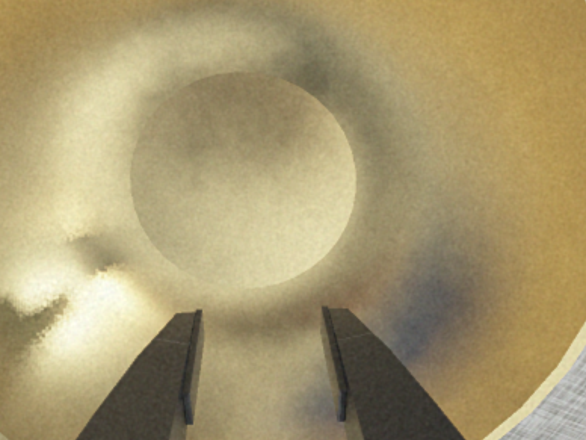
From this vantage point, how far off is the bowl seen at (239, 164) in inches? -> 5.9 inches.
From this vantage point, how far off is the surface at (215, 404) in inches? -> 6.2 inches.
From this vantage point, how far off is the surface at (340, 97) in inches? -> 5.6 inches.
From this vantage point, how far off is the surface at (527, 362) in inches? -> 5.1 inches.
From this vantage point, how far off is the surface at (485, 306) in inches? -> 5.6 inches.
